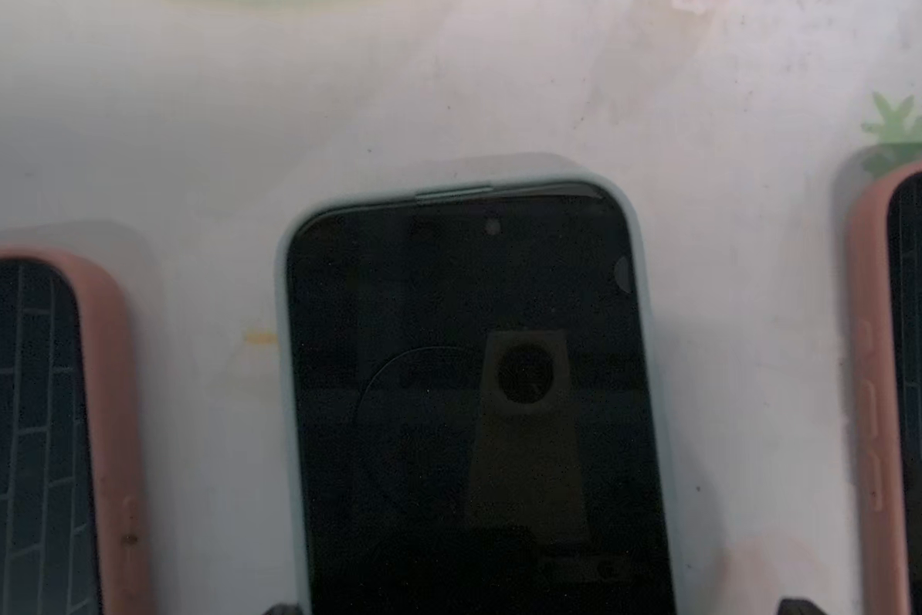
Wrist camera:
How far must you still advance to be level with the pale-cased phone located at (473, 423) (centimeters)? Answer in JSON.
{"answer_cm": 2.2}
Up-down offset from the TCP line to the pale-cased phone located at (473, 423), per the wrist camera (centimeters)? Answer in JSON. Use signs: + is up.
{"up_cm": 2.3}
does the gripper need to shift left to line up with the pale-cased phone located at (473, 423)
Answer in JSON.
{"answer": true}
